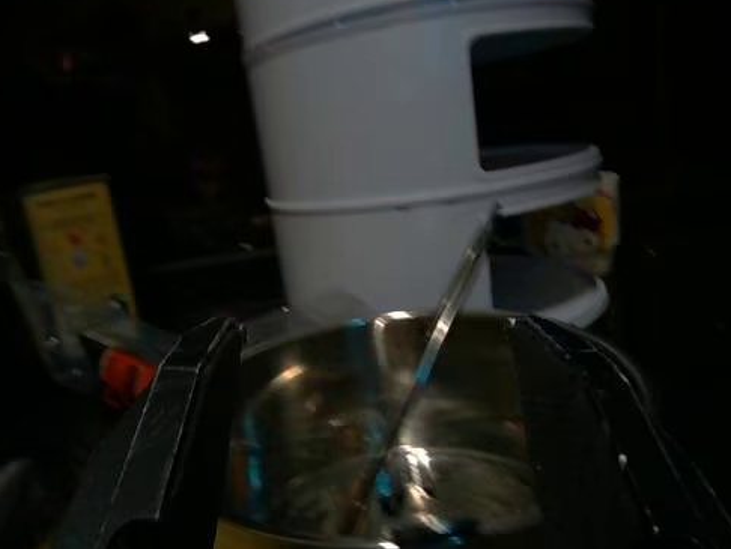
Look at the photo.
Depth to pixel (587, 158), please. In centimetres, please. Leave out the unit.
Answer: 40.0
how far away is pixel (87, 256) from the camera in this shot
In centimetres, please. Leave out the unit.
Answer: 46.3
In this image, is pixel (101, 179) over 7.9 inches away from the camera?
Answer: Yes
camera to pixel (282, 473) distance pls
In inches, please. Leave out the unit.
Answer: 9.1
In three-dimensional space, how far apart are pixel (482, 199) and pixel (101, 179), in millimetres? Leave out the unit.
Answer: 299
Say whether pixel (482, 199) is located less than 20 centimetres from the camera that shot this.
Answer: No
